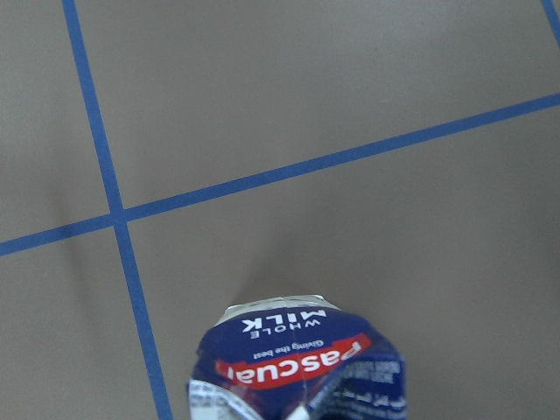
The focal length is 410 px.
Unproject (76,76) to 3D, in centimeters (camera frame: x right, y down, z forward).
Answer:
(-16.4, -10.9, 32.6)

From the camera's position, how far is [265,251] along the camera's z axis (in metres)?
0.312

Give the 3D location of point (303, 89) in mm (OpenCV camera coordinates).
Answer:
(19, -100, 333)

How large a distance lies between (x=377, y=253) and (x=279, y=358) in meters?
0.182

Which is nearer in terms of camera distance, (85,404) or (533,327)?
(85,404)

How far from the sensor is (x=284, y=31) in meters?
0.340

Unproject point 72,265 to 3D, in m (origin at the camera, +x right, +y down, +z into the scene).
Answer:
(-0.156, 0.040, 0.304)

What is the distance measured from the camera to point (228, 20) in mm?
339

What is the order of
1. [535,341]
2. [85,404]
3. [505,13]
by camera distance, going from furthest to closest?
[505,13] > [535,341] > [85,404]

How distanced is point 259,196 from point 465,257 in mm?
167

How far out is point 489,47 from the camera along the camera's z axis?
34.5 cm

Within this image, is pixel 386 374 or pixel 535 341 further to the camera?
pixel 535 341

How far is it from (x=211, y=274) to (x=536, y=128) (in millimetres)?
290

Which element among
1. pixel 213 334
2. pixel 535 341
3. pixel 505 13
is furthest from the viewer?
pixel 505 13

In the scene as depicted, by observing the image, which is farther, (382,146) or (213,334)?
(382,146)

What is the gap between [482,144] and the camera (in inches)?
13.06

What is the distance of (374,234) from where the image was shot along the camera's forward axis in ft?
1.040

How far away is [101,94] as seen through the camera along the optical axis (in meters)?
0.325

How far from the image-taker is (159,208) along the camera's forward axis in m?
0.313

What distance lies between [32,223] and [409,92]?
314 millimetres

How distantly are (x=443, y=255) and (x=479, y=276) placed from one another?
0.104ft

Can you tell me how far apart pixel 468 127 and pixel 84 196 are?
1.019 feet

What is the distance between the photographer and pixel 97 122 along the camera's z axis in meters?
0.321
